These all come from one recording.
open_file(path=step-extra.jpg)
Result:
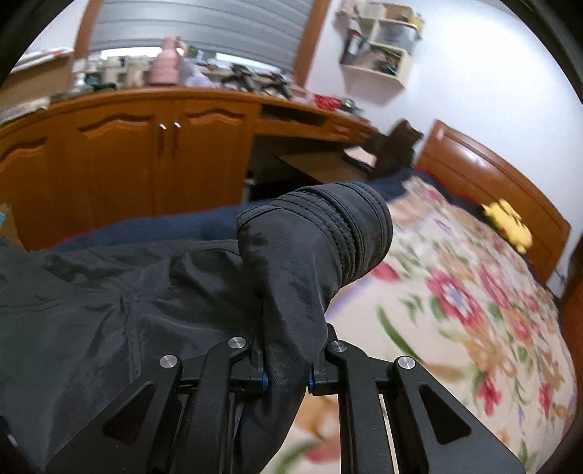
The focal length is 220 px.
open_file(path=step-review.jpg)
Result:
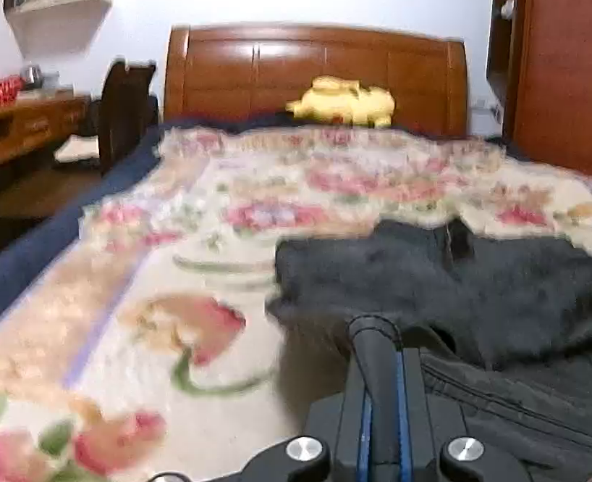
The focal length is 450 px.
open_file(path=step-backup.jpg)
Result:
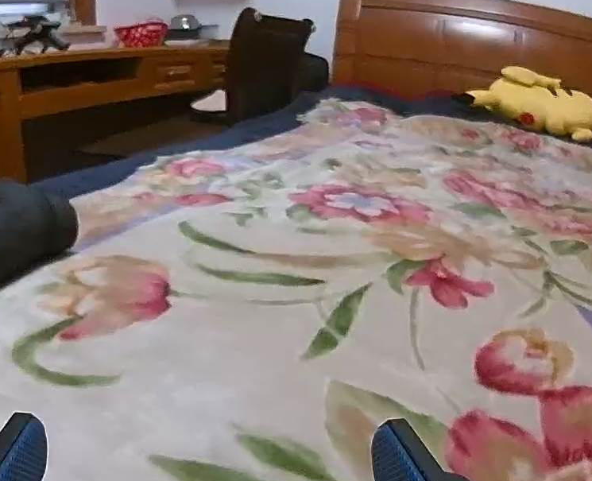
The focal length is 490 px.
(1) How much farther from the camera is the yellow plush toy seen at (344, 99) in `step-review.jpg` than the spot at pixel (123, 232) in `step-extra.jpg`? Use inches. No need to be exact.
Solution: 60 inches
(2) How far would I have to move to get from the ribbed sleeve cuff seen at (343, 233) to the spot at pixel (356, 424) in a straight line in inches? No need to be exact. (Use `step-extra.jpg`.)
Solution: approx. 3 inches
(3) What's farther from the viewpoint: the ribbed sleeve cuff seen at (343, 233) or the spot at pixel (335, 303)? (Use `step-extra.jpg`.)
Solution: the spot at pixel (335, 303)
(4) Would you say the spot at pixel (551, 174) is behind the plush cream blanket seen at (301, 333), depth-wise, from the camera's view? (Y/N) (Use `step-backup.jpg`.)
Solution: Y
